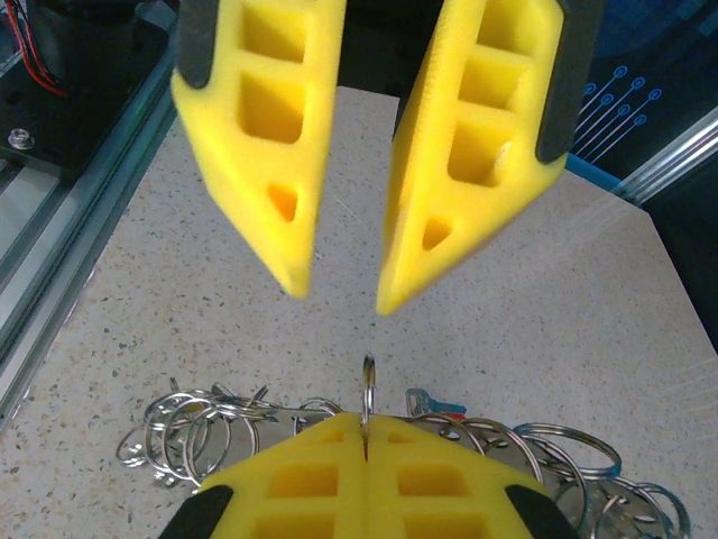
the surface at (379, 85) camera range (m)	0.13
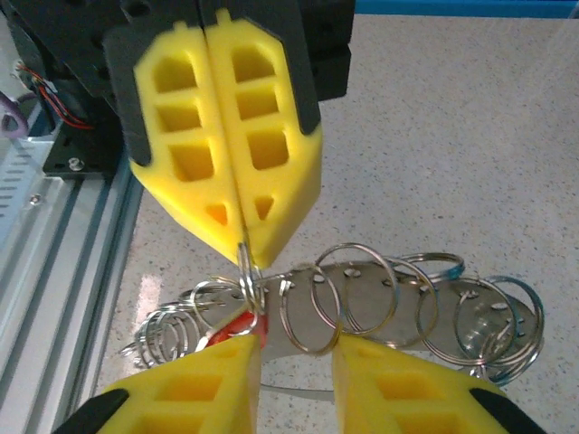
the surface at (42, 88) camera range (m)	0.34
